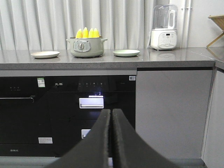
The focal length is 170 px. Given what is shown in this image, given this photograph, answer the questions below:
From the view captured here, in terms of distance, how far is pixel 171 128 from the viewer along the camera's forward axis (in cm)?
117.3

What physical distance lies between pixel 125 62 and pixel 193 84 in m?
0.45

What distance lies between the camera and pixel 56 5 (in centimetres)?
157.2

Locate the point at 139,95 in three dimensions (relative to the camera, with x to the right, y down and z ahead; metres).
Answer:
(0.180, 0.111, 1.125)

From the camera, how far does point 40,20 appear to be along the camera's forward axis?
5.306 ft

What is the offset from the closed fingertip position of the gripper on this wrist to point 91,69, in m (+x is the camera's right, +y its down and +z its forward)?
(-0.127, -0.088, 0.964)

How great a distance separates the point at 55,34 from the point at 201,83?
130.6cm

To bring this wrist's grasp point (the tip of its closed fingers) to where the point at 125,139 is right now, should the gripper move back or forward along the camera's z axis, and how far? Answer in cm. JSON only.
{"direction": "back", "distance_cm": 5.2}

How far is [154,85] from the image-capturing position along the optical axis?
43.12 inches

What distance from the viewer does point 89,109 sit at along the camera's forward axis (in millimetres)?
1161

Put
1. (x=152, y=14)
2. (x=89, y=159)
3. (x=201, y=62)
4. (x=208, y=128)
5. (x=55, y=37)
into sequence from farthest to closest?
(x=55, y=37) → (x=152, y=14) → (x=208, y=128) → (x=201, y=62) → (x=89, y=159)

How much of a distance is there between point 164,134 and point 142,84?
1.341 ft

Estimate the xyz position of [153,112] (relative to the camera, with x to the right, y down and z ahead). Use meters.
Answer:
(0.283, 0.228, 1.159)

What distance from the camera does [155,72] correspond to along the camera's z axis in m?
1.06

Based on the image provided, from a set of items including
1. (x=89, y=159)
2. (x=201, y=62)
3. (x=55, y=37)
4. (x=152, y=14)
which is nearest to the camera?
(x=89, y=159)

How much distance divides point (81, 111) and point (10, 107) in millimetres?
482

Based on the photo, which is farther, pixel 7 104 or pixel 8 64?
pixel 7 104

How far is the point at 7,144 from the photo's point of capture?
126.8 centimetres

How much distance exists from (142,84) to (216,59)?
454 millimetres

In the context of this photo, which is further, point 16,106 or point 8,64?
point 16,106

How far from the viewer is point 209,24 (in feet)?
5.13

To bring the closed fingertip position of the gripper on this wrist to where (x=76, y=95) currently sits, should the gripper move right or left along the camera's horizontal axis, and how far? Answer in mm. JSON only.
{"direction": "left", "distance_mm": 228}

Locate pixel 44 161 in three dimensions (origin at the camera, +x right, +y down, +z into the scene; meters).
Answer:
(-0.504, 0.629, 1.318)

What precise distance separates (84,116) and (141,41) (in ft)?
2.92

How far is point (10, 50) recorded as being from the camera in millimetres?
1714

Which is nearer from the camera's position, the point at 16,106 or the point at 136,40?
the point at 16,106

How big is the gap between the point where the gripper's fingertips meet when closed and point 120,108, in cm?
104.9
